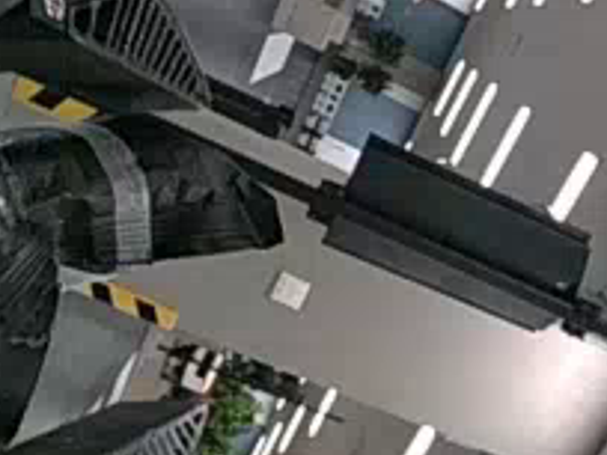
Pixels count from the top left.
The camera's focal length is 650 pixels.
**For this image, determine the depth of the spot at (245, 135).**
Roughly 2.54 m.

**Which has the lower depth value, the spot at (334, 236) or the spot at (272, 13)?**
The spot at (334, 236) is nearer the lens.

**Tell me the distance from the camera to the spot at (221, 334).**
About 2.62 m.

